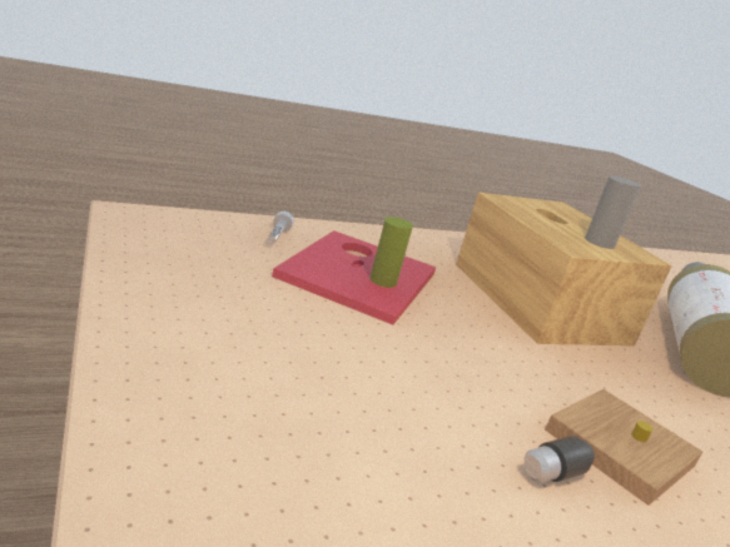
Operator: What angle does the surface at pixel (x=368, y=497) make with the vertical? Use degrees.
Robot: 90
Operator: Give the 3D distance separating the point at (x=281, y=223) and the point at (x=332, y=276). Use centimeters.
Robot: 9.6
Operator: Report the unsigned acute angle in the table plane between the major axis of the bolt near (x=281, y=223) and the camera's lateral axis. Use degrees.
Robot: 85
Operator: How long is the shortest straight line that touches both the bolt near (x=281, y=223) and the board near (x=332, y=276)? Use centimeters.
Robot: 2.4
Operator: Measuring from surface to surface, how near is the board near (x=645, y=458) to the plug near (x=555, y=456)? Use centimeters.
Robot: 0.9
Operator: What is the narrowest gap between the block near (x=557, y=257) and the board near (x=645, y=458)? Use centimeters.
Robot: 7.1
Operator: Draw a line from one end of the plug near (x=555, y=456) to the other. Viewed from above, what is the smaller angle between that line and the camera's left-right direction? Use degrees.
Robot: 31
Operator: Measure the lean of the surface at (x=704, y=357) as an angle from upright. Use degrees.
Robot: 0
